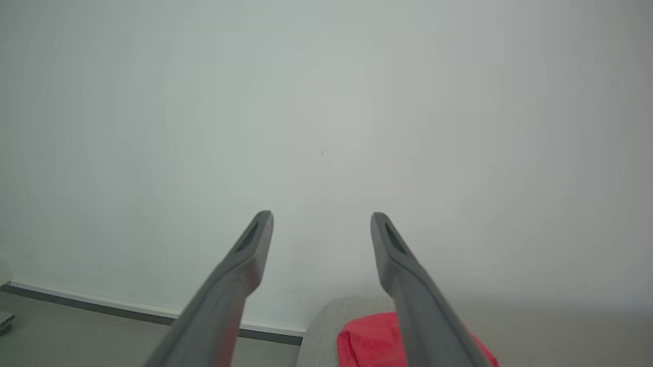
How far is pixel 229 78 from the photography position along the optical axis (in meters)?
0.49

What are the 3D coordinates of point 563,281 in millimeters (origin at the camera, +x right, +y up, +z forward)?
(524, -175, 522)

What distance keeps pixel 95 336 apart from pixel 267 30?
3.191 feet

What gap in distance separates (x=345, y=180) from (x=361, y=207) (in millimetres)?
70

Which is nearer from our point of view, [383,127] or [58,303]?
[383,127]

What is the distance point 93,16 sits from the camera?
1.592ft

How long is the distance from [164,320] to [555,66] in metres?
1.15

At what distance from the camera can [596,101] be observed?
1.296 ft

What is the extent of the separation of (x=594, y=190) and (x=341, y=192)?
48.5 centimetres

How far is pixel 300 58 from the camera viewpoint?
45.7 cm

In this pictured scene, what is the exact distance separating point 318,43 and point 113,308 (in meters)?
1.02

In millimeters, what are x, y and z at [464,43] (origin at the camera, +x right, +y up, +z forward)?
(231, 262, 403)

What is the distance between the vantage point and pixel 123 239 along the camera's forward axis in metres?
0.71

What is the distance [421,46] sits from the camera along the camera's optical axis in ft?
1.36

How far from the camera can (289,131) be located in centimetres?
51.3

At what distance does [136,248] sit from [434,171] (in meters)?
0.82

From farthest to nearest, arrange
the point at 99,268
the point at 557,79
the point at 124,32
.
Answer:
the point at 99,268, the point at 124,32, the point at 557,79

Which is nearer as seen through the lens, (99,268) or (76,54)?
(76,54)

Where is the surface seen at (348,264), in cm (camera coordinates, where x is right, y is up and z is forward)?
(5.7, -15.2, 60.8)

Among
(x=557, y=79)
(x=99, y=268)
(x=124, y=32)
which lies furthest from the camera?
(x=99, y=268)

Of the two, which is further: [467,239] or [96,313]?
[96,313]

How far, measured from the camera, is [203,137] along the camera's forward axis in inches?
21.66

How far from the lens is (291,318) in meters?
0.71
